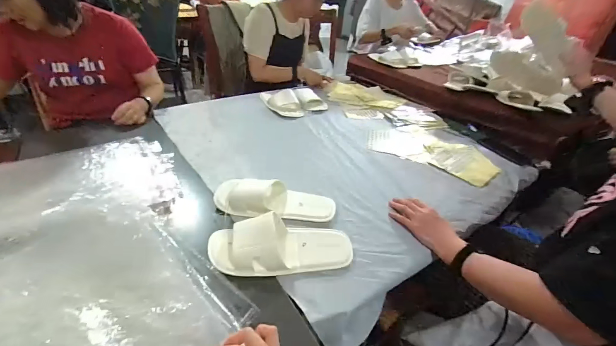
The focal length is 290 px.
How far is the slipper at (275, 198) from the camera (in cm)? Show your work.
Opposite edges: (213, 195), (335, 204)
Actual span across the view ≈ 28.5 cm
Apparent span = sqrt((335 - 213)^2 + (204 - 195)^2) = 122 px
Distance from the camera = focal length * actual span / apparent span = 290 * 28.5 / 122 = 67.7 cm
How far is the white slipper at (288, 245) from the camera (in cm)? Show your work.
Opposite edges: (208, 252), (348, 236)
Actual span across the view ≈ 27.2 cm
Apparent span = sqrt((348 - 208)^2 + (252 - 236)^2) = 141 px
Distance from the camera = focal length * actual span / apparent span = 290 * 27.2 / 141 = 55.9 cm
